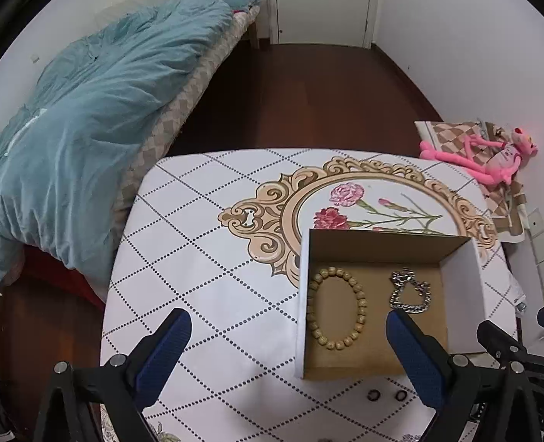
How far back from the lens is the spot at (142, 322)? Tell me briefly. Answer: It's 9.1 in away.
Let me know the depth of the spot at (378, 133). Tell me briefly. Answer: Approximately 39.8 in.
In this picture, how far from the camera is the spot at (248, 68)? Tell me briefly. Answer: It's roughly 57.6 in from the lens.
